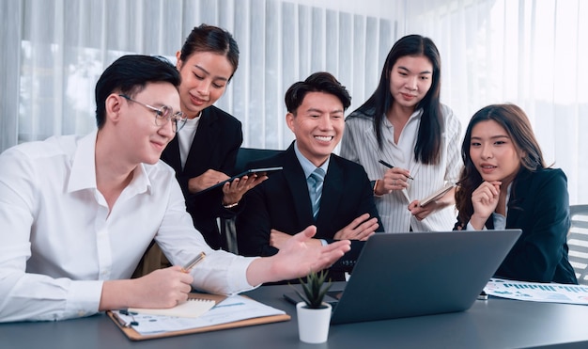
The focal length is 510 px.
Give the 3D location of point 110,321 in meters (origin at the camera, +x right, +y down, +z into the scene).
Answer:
(-0.36, 0.29, 1.00)

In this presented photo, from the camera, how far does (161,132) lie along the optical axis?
1373mm

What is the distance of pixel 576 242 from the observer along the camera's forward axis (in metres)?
2.03

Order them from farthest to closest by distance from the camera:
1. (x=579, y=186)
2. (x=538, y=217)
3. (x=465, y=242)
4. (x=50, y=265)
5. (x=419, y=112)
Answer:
(x=579, y=186) > (x=419, y=112) > (x=538, y=217) > (x=50, y=265) > (x=465, y=242)

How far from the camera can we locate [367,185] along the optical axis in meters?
2.03

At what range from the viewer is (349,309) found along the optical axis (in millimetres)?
1003

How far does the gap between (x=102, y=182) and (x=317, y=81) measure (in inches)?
36.8

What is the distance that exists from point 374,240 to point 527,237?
104cm

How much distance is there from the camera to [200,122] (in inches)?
82.7

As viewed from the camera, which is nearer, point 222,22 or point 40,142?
point 40,142

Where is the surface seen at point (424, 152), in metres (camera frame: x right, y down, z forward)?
(0.58, -0.10, 2.29)

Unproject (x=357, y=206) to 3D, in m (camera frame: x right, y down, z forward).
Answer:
(0.24, 0.12, 1.98)

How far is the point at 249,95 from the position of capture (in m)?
3.78

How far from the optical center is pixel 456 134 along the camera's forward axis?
7.91 feet

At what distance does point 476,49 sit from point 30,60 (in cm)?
300

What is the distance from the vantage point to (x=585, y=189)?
300 cm

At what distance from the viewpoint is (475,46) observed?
12.2 ft

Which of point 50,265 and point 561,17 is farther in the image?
point 561,17

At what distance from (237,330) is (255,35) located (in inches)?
123

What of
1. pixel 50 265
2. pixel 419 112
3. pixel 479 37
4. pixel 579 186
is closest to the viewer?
pixel 50 265

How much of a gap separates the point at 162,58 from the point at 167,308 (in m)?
0.73

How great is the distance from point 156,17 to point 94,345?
300cm
